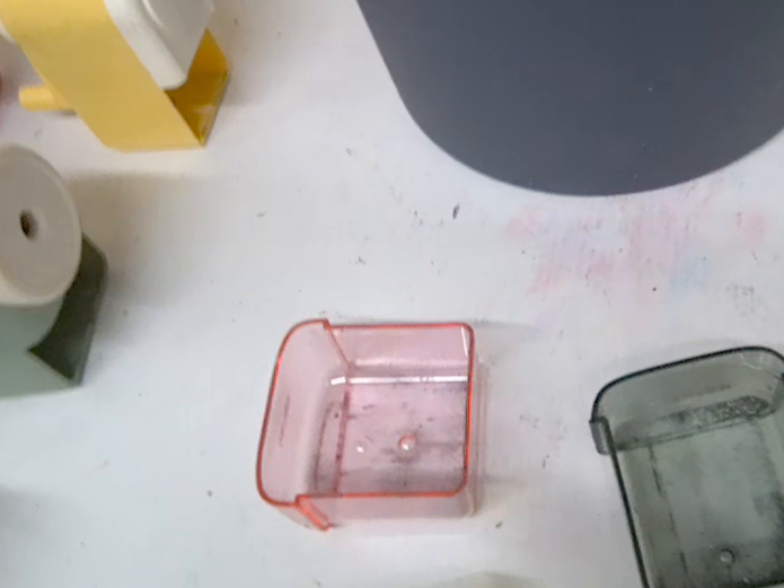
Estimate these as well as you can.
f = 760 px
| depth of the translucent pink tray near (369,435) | 25.2 cm |
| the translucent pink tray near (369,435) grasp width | 6.7 cm |
